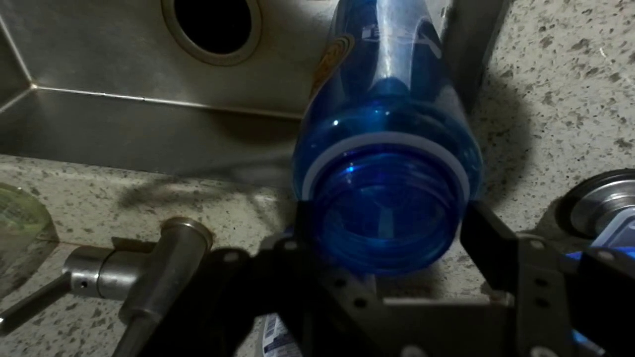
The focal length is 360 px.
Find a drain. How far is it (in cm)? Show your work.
Pixel: (215, 26)
Opposite edges: (170, 32), (260, 32)
Size in pixels = 260 − 170 = 90 px
Real size ≈ 10.7 cm
Distance = focal length × real size ÷ size in pixels = 360 × 10.7 ÷ 90 = 42.8 cm
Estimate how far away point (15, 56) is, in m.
0.462
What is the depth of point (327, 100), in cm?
16.7
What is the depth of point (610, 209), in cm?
30.7
